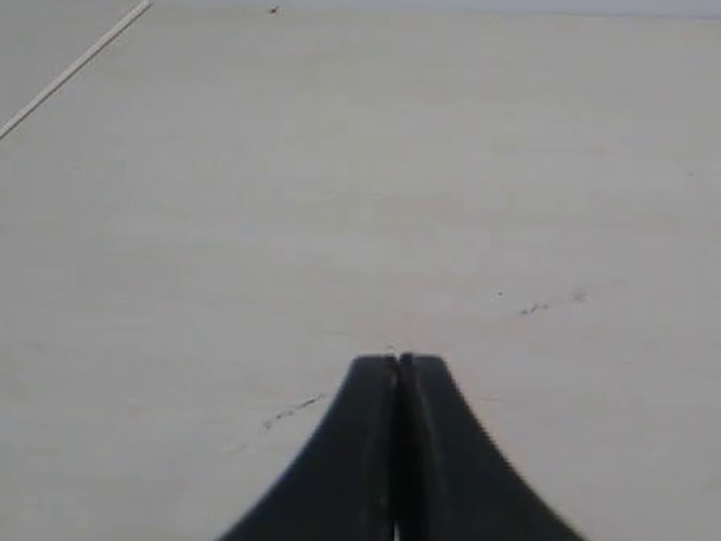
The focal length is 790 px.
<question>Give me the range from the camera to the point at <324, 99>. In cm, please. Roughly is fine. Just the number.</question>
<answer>55</answer>
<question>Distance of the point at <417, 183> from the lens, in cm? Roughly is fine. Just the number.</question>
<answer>46</answer>
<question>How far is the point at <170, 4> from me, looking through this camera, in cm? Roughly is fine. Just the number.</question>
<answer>70</answer>
